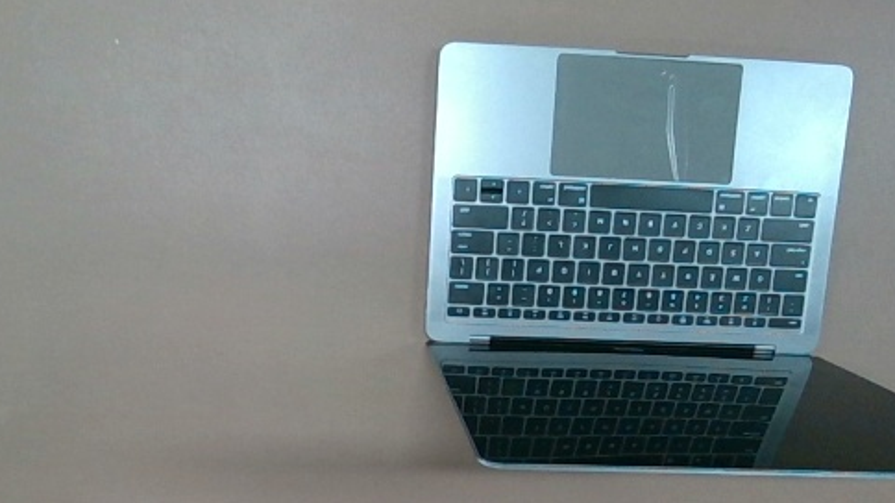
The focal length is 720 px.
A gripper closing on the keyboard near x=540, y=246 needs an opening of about 10.1cm.
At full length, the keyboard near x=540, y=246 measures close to 27.3cm.
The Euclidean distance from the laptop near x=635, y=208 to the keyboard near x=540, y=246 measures 7.4cm.
